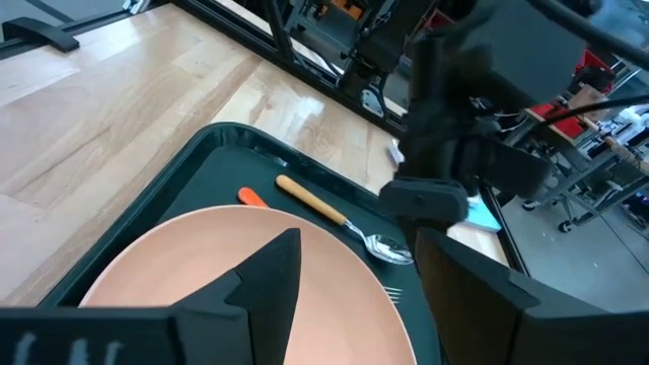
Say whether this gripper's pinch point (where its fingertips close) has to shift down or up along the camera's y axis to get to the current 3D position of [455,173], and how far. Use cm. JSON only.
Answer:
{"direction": "up", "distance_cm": 2.7}

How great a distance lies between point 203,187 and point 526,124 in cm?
381.8

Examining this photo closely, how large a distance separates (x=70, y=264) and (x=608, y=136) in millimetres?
3702

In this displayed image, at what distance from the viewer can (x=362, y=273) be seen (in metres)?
0.32

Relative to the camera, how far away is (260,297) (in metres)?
0.06

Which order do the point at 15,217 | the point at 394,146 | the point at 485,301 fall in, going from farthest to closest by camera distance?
the point at 394,146
the point at 15,217
the point at 485,301

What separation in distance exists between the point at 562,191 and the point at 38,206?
4000 mm

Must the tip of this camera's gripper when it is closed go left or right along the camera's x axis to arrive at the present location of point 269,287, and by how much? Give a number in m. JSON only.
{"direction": "left", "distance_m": 0.022}

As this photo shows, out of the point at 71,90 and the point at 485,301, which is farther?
the point at 71,90

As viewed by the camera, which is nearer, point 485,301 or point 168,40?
point 485,301

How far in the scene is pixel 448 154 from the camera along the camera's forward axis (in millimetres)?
247

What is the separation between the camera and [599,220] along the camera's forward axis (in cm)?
429.2

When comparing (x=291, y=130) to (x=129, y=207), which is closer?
(x=129, y=207)

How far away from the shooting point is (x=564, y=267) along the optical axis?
281.3cm

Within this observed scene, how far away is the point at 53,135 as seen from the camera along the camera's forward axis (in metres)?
0.28

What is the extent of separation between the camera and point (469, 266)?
0.07m

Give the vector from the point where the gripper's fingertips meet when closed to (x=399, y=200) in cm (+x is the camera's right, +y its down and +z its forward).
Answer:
(3.6, -0.9, 9.9)

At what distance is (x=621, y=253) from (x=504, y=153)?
196.99 inches

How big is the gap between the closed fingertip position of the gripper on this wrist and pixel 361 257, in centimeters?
27.8

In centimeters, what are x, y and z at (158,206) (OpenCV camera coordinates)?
(-14.2, 1.8, 27.8)

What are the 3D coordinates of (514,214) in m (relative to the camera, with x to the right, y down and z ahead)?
(1.764, 0.271, 3.034)

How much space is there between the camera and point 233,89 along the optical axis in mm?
478

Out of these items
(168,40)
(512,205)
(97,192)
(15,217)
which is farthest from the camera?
(512,205)

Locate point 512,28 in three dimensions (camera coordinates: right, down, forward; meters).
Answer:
(0.098, -0.082, 0.170)

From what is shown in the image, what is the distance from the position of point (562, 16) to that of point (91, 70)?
16.68 inches

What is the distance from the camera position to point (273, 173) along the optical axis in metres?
0.40

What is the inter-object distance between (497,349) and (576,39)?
185mm
